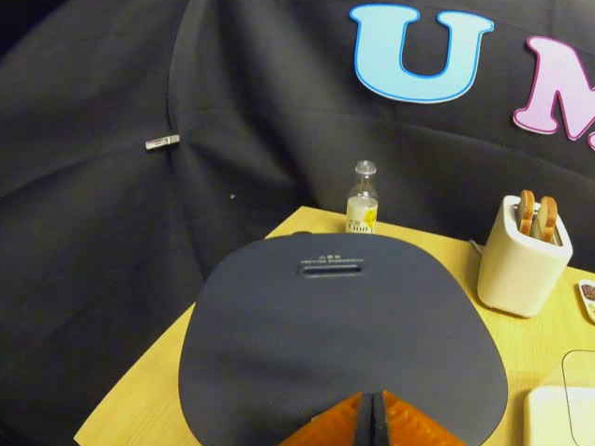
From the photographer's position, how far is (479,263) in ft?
1.738

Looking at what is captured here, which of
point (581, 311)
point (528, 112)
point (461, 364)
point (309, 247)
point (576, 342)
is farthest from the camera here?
point (528, 112)

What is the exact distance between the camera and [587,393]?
0.618 ft

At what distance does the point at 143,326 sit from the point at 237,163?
2.049 feet

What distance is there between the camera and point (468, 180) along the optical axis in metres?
0.587

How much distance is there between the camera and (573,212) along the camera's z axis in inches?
18.83

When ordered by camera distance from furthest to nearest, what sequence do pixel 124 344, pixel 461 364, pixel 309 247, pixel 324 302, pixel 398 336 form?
1. pixel 124 344
2. pixel 309 247
3. pixel 324 302
4. pixel 398 336
5. pixel 461 364

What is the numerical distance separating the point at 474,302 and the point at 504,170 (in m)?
0.352

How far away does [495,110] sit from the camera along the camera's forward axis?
50.2 centimetres

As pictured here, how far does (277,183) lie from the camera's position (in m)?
0.792

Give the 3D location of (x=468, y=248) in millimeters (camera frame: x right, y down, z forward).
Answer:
(374, 58, 582)

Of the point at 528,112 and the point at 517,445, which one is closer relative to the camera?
the point at 517,445

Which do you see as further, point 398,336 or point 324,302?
point 324,302

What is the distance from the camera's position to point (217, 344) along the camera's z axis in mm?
187

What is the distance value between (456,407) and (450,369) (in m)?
0.029

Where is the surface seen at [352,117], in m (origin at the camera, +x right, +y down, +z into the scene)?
(0.113, -0.279, 0.647)

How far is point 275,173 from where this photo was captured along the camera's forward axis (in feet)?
2.574

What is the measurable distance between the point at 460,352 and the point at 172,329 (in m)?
0.418

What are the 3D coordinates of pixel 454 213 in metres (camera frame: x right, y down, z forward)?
(0.362, -0.035, 0.628)

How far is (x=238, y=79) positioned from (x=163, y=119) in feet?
0.812

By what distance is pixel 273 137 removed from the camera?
0.745 m

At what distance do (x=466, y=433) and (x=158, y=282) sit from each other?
3.070ft

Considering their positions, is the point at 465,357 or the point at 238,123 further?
the point at 238,123
